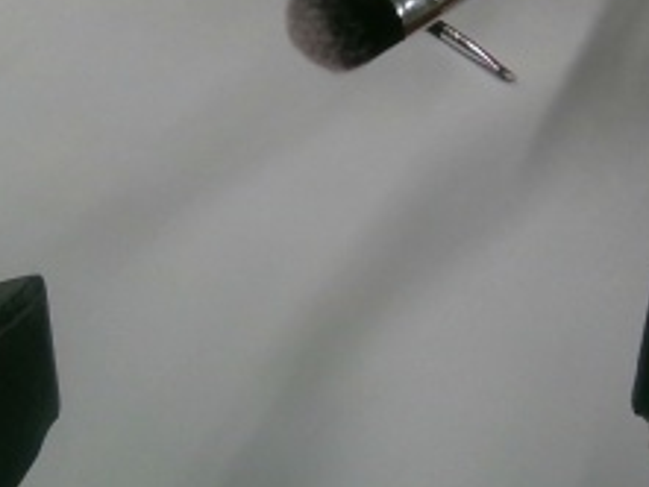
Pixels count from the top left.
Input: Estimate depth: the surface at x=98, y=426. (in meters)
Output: Roughly 0.167 meters from the viewpoint.
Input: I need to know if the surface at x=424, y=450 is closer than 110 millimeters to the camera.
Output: No
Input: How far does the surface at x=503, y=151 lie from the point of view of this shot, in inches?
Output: About 9.6 inches.
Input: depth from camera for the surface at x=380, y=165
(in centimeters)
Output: The depth is 23.3 centimeters.
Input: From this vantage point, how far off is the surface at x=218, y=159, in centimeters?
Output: The camera is 22.6 centimeters from the surface at x=218, y=159.
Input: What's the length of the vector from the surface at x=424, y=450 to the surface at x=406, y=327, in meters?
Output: It's about 0.038 meters.
